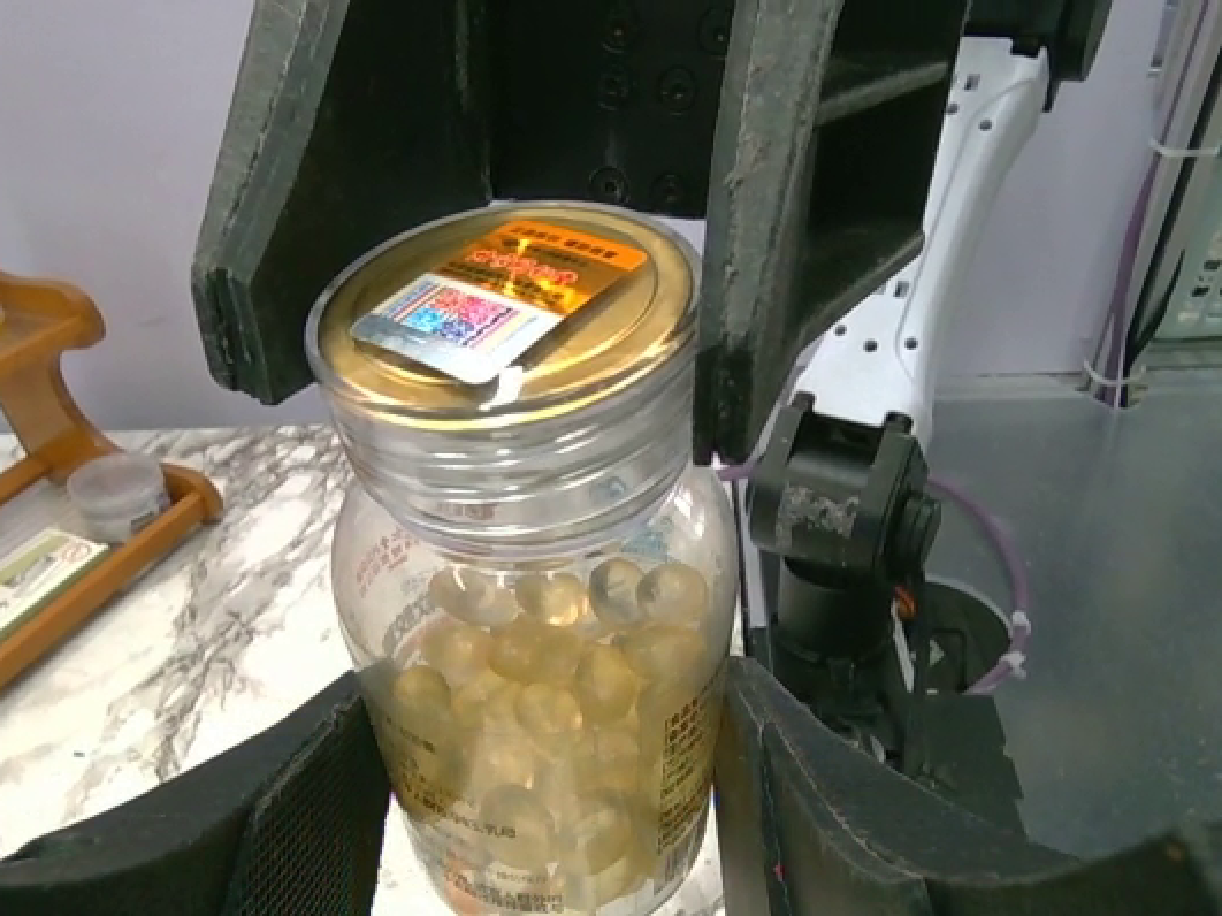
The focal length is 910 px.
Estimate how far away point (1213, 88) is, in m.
0.561
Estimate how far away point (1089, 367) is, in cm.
70.3
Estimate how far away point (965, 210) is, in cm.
41.0
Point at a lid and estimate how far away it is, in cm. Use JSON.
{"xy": [118, 482], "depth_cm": 61.0}
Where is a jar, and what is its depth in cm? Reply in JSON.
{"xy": [532, 558], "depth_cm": 9.0}
